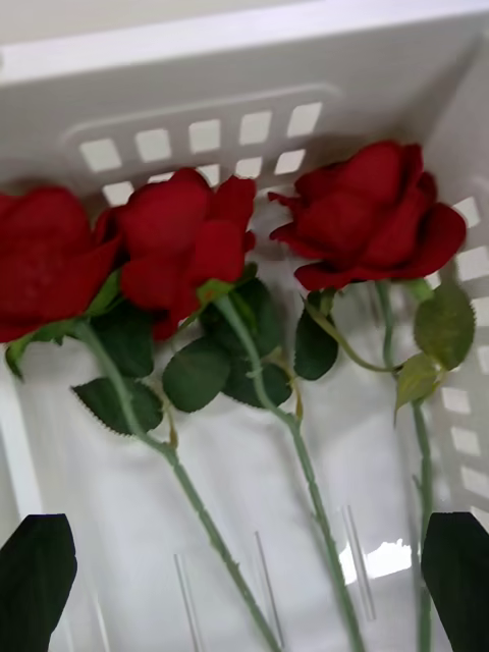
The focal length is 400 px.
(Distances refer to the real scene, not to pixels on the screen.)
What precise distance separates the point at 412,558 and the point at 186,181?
0.261 metres

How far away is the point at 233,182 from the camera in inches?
7.38

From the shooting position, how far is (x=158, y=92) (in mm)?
158

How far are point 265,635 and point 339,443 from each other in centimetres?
12.4

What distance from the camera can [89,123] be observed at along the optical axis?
0.541ft

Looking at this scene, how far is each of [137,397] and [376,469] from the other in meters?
0.156

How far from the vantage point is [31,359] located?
24.6cm

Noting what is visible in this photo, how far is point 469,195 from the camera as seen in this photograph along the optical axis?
19.6cm

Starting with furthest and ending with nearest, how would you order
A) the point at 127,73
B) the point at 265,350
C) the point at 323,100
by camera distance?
the point at 265,350 > the point at 323,100 > the point at 127,73

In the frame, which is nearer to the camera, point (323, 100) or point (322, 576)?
point (323, 100)

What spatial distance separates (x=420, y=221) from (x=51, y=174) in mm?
183

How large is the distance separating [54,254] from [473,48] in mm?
200

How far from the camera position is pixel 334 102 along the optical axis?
0.611ft

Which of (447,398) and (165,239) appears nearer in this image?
(165,239)

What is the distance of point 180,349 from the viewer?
0.225m

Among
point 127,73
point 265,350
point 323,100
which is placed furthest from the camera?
point 265,350

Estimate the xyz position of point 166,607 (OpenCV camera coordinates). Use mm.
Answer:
(-44, 169, 239)

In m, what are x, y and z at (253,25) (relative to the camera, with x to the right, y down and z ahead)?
(0.005, -0.112, 0.147)

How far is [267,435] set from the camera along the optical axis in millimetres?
250

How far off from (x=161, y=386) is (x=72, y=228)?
106 millimetres

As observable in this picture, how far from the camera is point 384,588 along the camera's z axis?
249mm

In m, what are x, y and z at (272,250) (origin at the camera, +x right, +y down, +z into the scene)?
(0.021, -0.049, 0.256)
